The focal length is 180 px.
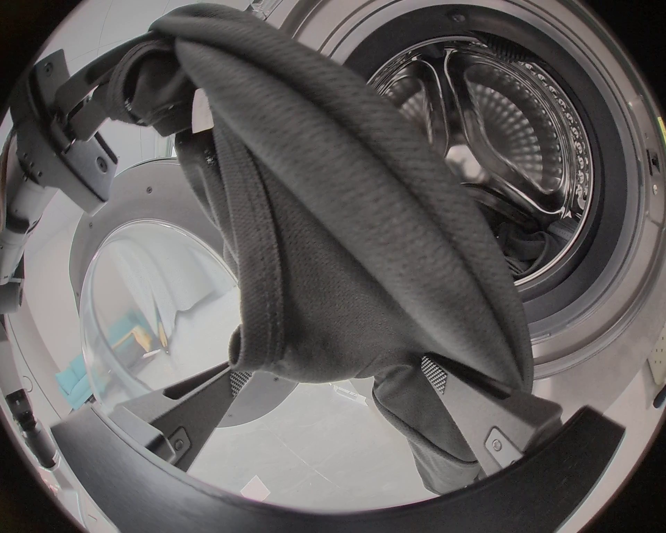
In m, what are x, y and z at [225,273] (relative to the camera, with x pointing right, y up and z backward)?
(-0.128, -0.009, -0.195)

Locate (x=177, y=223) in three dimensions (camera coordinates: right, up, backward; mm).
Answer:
(-180, 49, -164)

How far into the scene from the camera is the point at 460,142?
25.8cm

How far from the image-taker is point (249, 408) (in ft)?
0.734

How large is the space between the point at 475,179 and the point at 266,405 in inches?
22.14

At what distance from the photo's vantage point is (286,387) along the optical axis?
24.0 cm

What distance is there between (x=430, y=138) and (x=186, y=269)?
1.551 ft

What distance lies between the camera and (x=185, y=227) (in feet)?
0.552

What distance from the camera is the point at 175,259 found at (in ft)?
0.576

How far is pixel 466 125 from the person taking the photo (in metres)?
0.235

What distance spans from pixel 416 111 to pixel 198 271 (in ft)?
1.599

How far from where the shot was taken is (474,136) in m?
0.237

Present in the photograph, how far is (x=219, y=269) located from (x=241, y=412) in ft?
0.762

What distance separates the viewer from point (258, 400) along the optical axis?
0.745 feet

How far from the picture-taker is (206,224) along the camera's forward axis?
0.175m

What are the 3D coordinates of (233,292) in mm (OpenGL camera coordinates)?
(-121, -33, -201)
